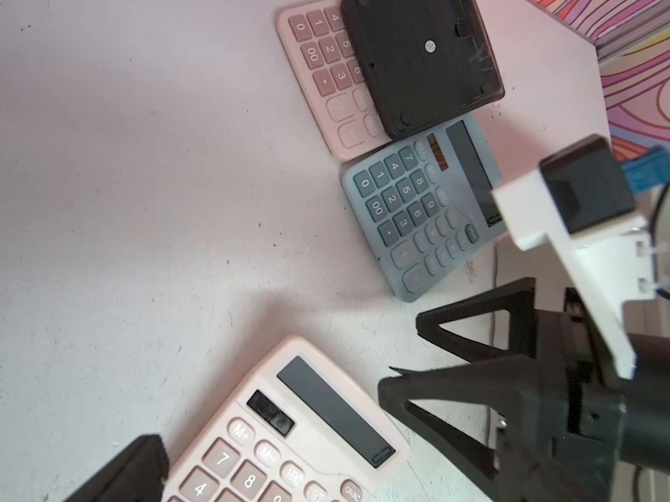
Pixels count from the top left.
Find a loose blue calculator. Give the pixel, then the depth in inches. (Use 'NOT_FOUND' if it's out of view.)
(419, 211), 12.3 inches
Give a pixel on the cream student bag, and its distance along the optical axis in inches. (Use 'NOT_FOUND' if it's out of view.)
NOT_FOUND
Camera-wise, the spot at pixel (141, 497) or the spot at pixel (391, 211), which is closer?
the spot at pixel (141, 497)
Is the spot at pixel (126, 133) set back farther from the camera than the spot at pixel (577, 84)?
no
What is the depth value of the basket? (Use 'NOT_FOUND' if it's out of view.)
NOT_FOUND
